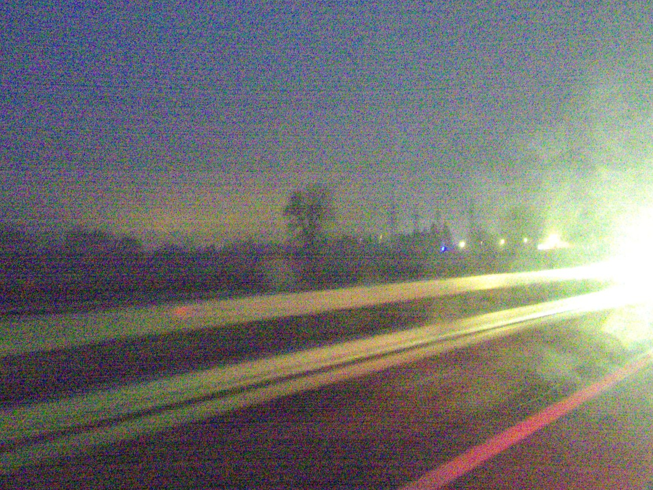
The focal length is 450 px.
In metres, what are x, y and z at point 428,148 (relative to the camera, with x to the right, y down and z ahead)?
(0.59, -0.54, 2.60)

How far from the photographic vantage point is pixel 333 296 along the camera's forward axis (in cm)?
932

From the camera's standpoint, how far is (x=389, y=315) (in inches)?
345

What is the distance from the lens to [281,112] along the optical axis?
213 cm

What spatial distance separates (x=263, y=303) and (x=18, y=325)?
3.75m

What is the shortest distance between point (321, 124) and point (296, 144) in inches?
6.3

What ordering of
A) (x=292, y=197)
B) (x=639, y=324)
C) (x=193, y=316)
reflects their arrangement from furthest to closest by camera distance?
(x=639, y=324)
(x=193, y=316)
(x=292, y=197)

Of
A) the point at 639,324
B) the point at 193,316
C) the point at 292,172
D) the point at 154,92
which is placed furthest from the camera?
the point at 639,324

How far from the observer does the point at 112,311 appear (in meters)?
6.70

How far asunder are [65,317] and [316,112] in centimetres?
574

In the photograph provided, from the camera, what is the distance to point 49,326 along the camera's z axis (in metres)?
5.85

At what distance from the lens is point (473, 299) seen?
1105 cm

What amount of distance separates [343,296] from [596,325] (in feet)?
14.9

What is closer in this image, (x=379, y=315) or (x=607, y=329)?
(x=607, y=329)

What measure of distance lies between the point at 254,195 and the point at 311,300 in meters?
7.11

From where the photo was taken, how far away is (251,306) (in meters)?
8.01

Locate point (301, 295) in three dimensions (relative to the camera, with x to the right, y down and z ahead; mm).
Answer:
(-513, 981, 8963)

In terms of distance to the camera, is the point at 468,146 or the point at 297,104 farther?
the point at 468,146

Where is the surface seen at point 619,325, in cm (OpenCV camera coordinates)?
(520, 137, 802)

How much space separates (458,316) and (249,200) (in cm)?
821

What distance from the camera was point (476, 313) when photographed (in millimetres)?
9447

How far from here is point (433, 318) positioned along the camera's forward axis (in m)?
9.08

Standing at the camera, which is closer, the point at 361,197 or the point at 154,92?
the point at 154,92
